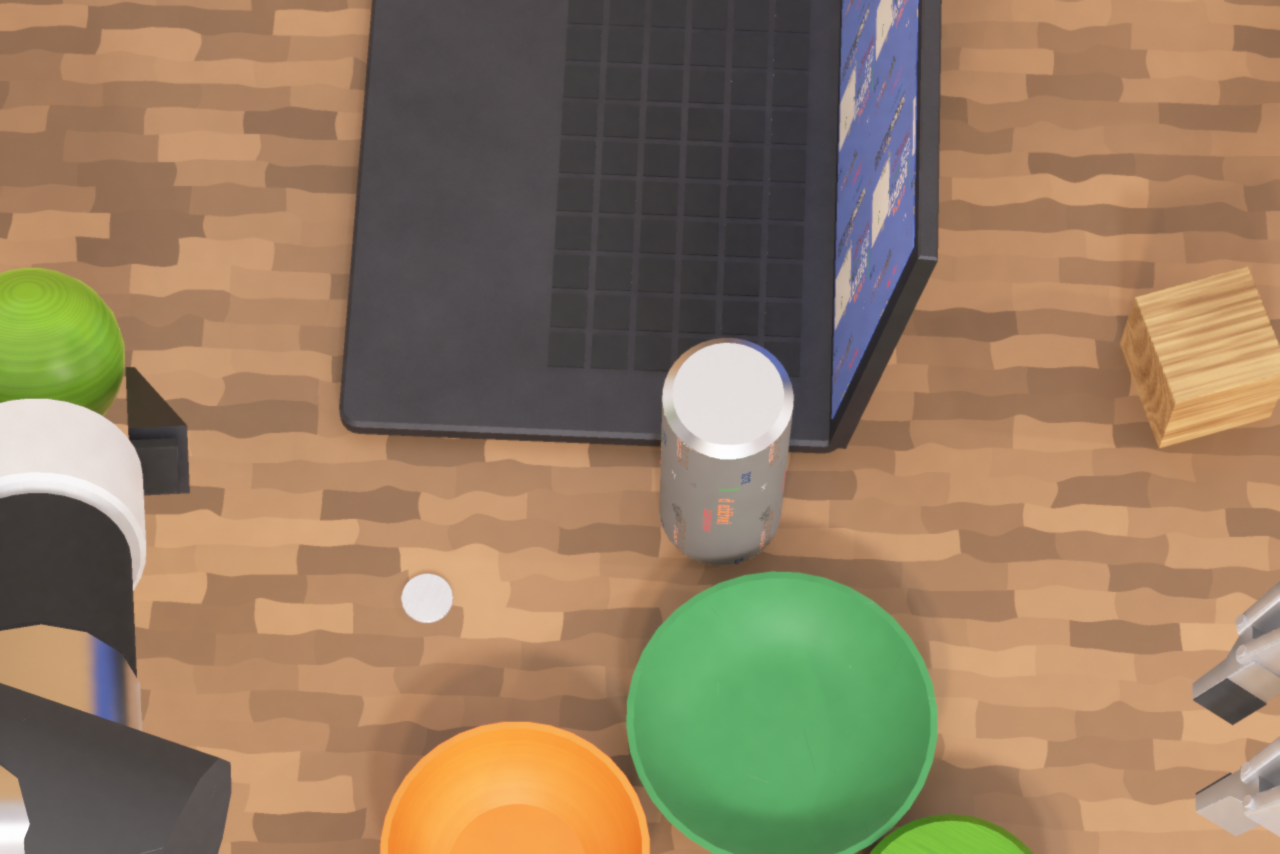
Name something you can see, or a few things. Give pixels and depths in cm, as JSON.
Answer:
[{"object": "bowl", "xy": [782, 717], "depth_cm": 156.5}, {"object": "block", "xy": [1202, 356], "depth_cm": 157.7}]

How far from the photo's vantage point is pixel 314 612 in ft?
5.203

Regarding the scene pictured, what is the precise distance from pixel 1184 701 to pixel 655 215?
12.55 inches

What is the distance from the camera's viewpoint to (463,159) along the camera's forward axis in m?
1.655

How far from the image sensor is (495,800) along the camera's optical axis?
154.8 centimetres

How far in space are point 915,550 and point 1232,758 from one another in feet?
0.533

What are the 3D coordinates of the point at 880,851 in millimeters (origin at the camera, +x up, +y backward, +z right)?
(-175, -1511, 99)

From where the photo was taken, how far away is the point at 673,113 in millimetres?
1663

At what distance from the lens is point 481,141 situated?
165.9cm

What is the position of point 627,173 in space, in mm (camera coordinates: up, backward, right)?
(114, -1652, -6)

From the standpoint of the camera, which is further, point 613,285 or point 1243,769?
point 613,285

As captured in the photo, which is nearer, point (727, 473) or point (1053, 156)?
point (727, 473)

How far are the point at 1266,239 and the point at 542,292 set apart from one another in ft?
1.076

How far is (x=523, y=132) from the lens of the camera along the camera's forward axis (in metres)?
1.660

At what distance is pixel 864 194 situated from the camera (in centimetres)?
156.3

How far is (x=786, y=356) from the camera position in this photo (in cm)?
161.8

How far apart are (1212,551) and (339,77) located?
451mm

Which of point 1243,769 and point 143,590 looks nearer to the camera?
point 1243,769
